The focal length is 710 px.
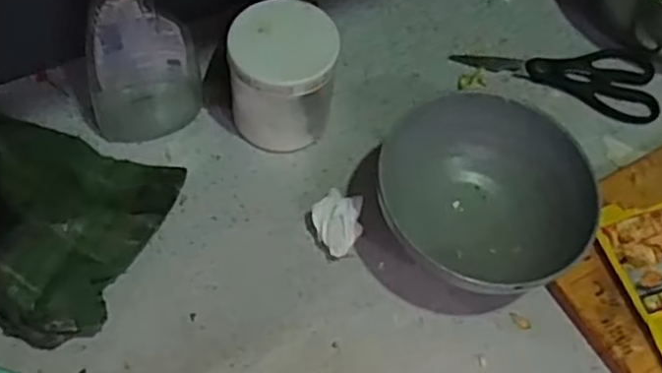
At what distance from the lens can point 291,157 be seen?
2.036 feet

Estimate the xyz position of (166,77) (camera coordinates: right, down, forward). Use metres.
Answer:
(-0.147, -0.097, 0.621)

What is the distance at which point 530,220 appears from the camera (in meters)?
0.57

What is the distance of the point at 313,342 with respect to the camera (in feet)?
1.79

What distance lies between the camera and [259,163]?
0.61 meters

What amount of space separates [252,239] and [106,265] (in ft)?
0.39

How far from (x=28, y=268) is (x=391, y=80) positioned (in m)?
0.36

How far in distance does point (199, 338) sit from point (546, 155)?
0.981ft

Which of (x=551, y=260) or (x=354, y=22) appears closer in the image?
(x=551, y=260)

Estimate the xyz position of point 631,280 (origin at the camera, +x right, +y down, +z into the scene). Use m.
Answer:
(0.225, 0.070, 0.563)

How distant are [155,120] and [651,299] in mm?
424

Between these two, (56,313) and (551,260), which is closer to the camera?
(56,313)

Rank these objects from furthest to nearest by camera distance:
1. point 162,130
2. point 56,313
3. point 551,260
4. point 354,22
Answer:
point 354,22 → point 162,130 → point 551,260 → point 56,313

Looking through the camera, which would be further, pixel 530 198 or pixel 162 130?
pixel 162 130

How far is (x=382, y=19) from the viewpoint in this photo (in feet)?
2.32

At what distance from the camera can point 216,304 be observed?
21.62 inches

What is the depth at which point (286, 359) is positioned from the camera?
0.54 m

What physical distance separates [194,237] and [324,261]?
0.11m

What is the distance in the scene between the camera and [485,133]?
1.905 feet

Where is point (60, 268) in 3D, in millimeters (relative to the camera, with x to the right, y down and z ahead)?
(-196, 59, 508)

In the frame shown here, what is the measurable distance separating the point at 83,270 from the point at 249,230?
13.6 centimetres

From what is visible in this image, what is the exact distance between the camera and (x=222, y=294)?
1.817 feet

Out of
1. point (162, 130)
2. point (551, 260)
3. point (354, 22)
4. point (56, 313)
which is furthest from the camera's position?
point (354, 22)
